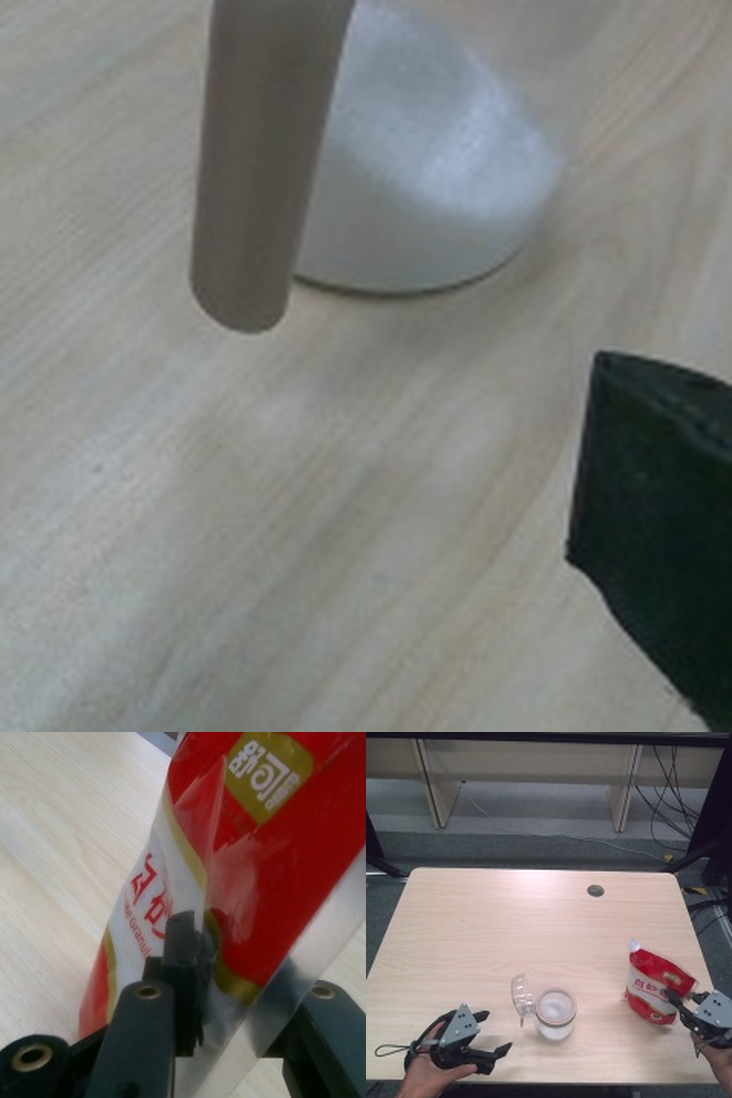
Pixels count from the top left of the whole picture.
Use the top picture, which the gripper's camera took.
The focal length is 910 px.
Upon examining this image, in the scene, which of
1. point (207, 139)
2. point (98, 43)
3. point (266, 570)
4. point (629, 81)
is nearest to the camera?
point (207, 139)

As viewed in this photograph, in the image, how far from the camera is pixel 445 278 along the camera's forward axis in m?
0.20

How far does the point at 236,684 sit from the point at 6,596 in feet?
0.13

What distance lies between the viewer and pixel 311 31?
11.6 centimetres

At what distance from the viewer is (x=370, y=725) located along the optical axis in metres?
0.14

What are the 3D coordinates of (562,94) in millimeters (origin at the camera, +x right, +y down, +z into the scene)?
(35, -50, 175)

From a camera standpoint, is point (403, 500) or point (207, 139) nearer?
point (207, 139)

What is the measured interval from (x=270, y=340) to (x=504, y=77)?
0.216 feet

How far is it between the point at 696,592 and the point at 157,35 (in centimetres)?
20.8

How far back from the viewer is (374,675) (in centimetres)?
14.9

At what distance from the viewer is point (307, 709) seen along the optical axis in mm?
143

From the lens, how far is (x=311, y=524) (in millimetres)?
162

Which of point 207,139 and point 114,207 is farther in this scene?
point 114,207

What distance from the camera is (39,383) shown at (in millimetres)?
169

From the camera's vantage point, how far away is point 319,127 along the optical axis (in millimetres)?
128

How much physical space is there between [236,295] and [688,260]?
0.381 ft

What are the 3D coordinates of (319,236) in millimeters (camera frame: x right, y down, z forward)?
(-10, -26, 182)

